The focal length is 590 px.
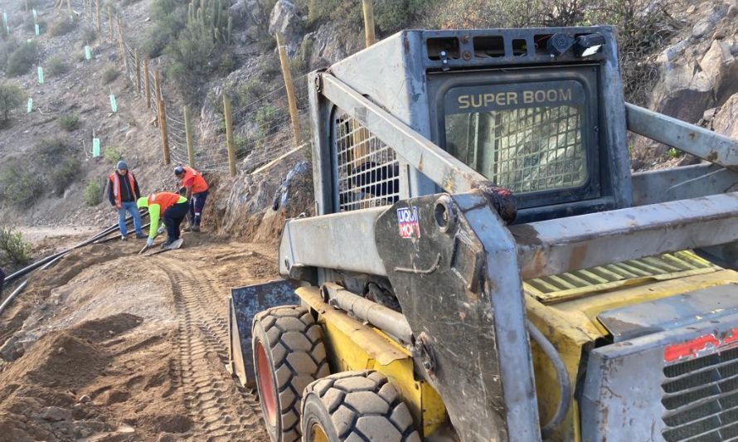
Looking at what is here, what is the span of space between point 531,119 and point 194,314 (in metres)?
5.26

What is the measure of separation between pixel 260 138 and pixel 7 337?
8.10 metres

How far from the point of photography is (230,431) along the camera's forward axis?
13.4ft

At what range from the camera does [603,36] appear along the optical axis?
2.83 m

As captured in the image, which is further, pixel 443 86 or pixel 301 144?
pixel 301 144

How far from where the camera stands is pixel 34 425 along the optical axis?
3.97 m

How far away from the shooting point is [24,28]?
38.1m

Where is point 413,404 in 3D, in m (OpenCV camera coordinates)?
(0.17, 0.72, 2.30)

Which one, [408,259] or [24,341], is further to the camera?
[24,341]

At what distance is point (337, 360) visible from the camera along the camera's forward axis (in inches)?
129

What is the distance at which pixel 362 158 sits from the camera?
2986 mm

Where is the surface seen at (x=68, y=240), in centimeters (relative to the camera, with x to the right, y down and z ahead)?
(-715, 47, 1398)

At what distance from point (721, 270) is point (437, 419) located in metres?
1.27

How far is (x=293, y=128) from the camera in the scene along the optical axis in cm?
1264

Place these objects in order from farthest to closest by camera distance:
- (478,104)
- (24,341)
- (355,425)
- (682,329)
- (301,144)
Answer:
(301,144) > (24,341) > (478,104) > (355,425) > (682,329)

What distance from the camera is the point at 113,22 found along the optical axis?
31.1m

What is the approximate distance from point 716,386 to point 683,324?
0.23 meters

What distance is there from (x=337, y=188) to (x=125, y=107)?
22.7 metres

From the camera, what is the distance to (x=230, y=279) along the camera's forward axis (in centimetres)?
838

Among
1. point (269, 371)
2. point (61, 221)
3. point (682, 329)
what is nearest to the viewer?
point (682, 329)

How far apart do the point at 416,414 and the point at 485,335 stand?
30.3 inches

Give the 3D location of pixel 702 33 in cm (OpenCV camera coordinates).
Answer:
(397, -223, 699)

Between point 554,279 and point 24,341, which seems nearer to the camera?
point 554,279
